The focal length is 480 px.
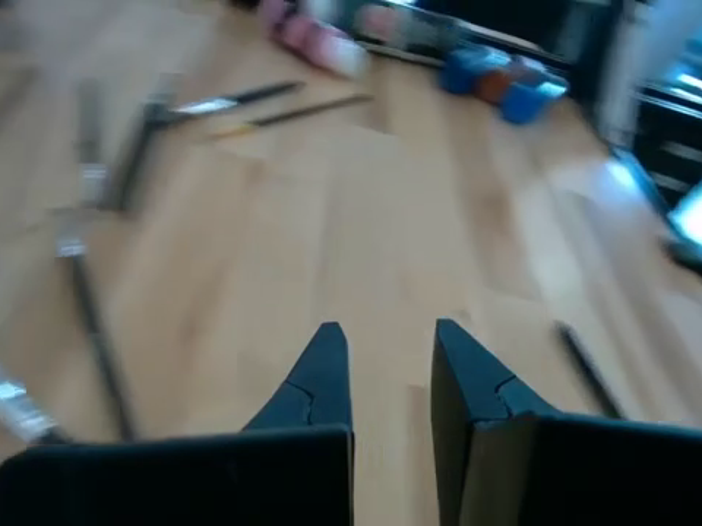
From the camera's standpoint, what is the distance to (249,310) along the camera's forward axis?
0.21 meters

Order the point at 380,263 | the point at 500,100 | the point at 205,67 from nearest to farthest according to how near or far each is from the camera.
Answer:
1. the point at 380,263
2. the point at 205,67
3. the point at 500,100

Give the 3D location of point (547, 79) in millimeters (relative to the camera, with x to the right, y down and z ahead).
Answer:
(199, -187, 488)

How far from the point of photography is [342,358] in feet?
0.30

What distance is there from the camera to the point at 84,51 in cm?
34.1

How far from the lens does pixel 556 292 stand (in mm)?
287

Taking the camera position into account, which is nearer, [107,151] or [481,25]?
[107,151]

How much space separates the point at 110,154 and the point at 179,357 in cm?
14.4

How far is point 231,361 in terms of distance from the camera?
19.3 cm

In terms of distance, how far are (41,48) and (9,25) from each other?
0.04 metres

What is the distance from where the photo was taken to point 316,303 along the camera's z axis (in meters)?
0.23

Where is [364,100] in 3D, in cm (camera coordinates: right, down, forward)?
(1.1, -14.0, 40.7)

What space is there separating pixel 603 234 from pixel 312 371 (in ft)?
1.09

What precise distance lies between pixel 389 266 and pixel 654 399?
15.1 cm

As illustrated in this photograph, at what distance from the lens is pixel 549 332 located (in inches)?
10.22

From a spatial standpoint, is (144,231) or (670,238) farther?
(670,238)

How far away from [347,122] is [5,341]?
274 mm

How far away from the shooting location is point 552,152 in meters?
0.44

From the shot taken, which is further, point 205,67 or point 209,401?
point 205,67

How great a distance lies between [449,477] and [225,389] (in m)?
0.13

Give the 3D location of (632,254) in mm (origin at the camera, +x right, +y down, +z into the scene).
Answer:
(201, -6, 343)

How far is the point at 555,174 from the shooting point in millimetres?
404

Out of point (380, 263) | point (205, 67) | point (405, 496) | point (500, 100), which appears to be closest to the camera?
point (405, 496)
